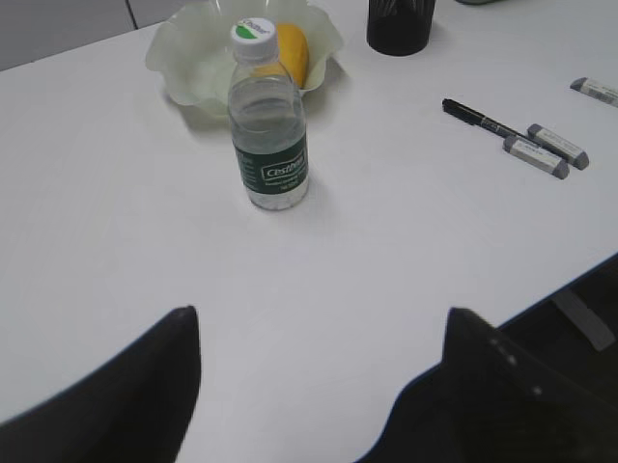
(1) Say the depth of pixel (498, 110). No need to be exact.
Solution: 52 cm, roughly.
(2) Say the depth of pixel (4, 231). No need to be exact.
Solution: 44 cm, roughly.
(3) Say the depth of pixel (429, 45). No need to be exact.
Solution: 59 cm, roughly.
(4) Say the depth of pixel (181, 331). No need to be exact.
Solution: 10 cm, roughly.
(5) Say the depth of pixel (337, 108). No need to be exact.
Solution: 53 cm, roughly.
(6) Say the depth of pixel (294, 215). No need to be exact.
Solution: 44 cm, roughly.
